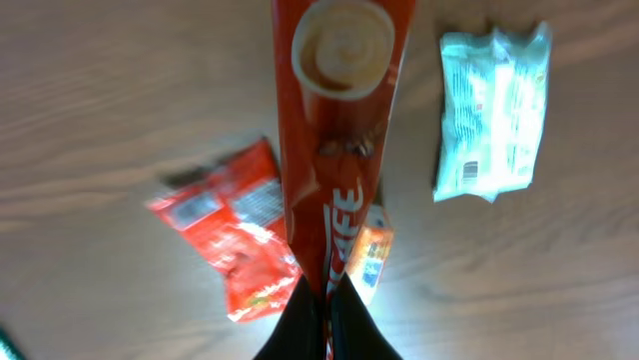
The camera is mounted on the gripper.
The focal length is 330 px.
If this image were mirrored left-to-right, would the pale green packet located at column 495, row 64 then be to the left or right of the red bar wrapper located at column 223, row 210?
left

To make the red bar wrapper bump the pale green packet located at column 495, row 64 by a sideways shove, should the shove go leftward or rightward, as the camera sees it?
rightward

